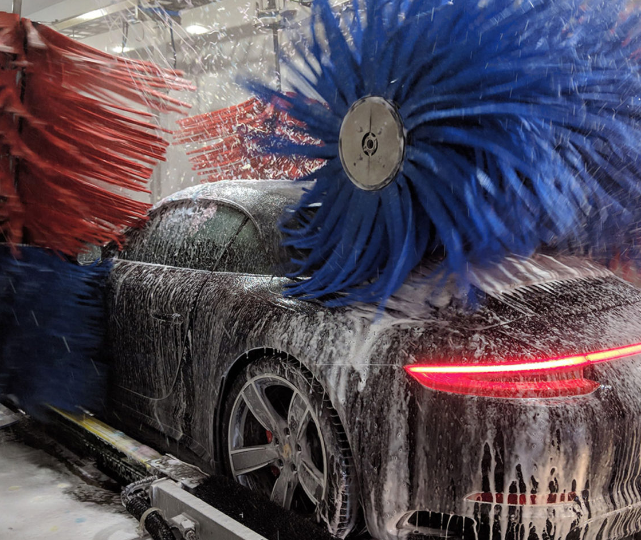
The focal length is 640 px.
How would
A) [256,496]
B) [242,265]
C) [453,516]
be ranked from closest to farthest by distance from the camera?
1. [453,516]
2. [256,496]
3. [242,265]

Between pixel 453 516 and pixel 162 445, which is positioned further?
pixel 162 445

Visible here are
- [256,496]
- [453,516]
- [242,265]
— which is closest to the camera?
[453,516]

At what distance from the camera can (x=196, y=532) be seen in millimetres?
2119

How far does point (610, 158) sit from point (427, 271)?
29.5 inches

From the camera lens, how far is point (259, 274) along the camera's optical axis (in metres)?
2.61

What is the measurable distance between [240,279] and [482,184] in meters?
1.14

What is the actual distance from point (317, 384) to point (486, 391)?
1.81 feet

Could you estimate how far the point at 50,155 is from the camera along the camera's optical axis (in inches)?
111

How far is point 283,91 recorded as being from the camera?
239 centimetres

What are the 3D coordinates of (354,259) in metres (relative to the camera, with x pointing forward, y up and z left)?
(2.13, 0.04, -0.11)

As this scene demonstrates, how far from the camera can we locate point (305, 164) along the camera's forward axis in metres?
2.49

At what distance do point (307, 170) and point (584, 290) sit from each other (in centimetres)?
110

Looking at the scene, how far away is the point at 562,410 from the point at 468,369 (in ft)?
0.86

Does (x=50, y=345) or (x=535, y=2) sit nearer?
(x=535, y=2)

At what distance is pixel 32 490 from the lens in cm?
296

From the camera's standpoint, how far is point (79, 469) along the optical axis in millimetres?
3196

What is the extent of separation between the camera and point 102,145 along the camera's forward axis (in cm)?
293

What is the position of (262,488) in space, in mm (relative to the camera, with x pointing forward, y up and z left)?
(2464, -841, 225)

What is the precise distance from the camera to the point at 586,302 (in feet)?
6.68

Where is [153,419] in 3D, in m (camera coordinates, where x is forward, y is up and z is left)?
(2.94, -0.69, 0.77)

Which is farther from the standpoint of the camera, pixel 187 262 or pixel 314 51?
pixel 187 262

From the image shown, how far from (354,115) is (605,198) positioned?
90 cm
